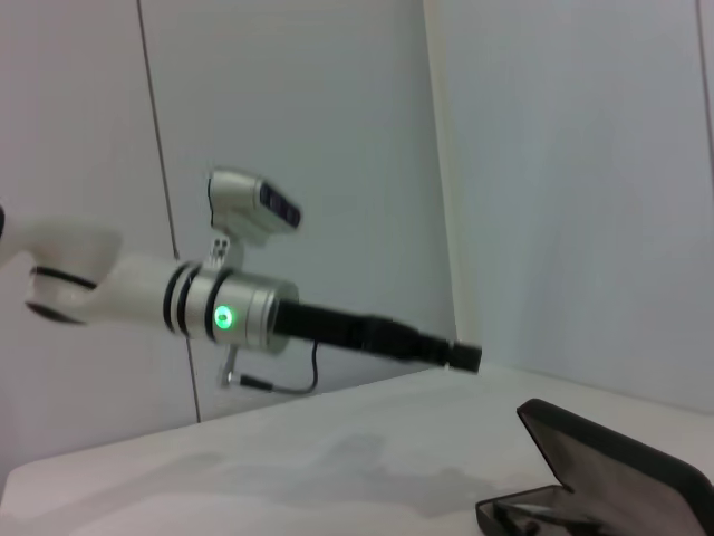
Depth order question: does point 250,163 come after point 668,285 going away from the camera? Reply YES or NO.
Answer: YES.
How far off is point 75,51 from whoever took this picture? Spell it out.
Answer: Seventy-four centimetres.
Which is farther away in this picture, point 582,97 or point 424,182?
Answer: Point 424,182.
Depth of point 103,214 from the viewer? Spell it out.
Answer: Seventy-six centimetres.
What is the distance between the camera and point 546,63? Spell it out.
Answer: Seventy-six centimetres.
